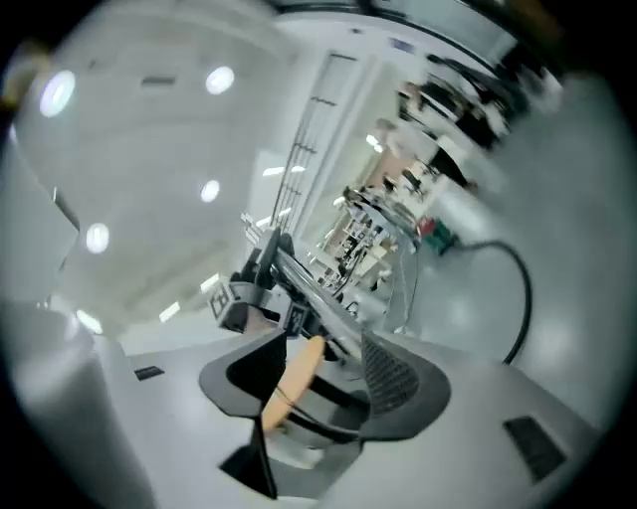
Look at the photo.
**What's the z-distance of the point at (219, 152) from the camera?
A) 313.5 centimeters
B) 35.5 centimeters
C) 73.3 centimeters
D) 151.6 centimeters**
A)

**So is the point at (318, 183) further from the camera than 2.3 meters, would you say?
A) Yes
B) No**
A)

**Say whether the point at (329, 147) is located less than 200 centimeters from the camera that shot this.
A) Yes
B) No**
B)

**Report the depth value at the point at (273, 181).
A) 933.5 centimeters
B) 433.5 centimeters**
B)

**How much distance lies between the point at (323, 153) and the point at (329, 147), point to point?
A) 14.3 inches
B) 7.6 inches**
B)

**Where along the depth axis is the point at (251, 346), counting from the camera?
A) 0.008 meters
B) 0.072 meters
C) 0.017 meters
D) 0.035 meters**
B)

